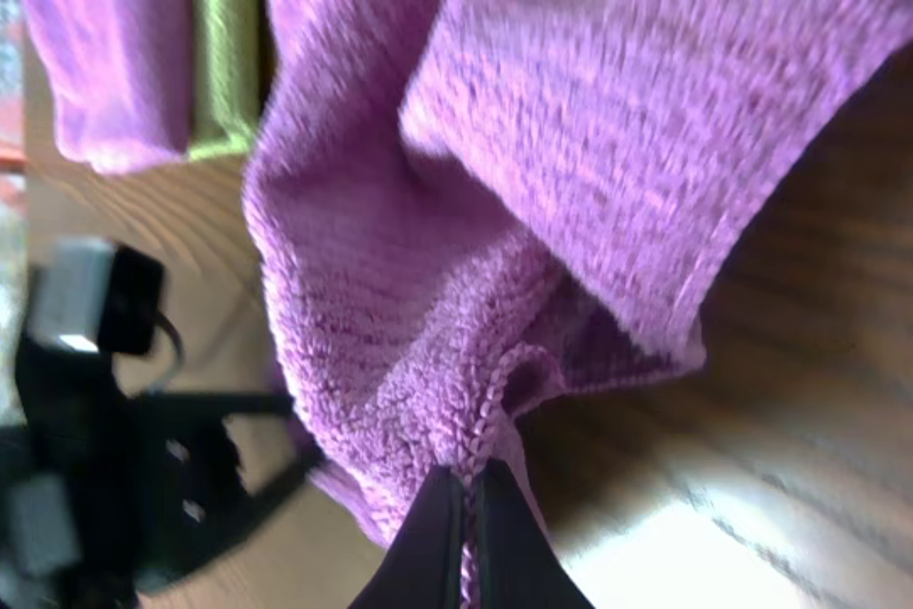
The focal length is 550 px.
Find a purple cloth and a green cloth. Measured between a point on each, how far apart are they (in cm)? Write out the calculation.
Purple cloth: at (112, 43), depth ≈ 25.4 cm
Green cloth: at (229, 26), depth ≈ 24.4 cm
Difference across the image ≈ 5.9 cm
Depth difference = 25.4 − 24.4 = 1.0 cm
Distance = √(difference across the image² + depth difference²) = √(5.9² + 1.0²) = 6.0 cm
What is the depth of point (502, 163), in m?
0.110
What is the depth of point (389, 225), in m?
0.153
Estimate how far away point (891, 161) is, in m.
0.105
